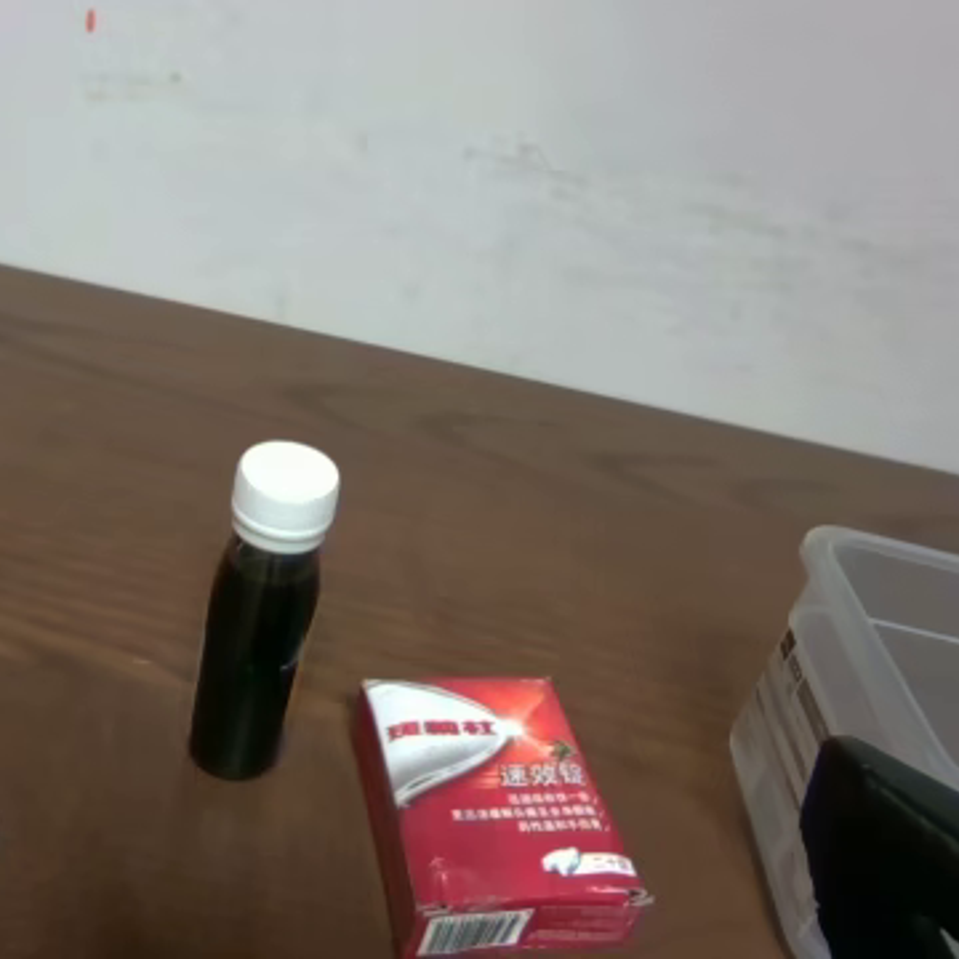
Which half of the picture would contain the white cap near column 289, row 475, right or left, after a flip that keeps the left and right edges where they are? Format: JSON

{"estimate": "left"}

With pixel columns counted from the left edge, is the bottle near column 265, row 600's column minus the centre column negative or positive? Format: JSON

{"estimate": "negative"}

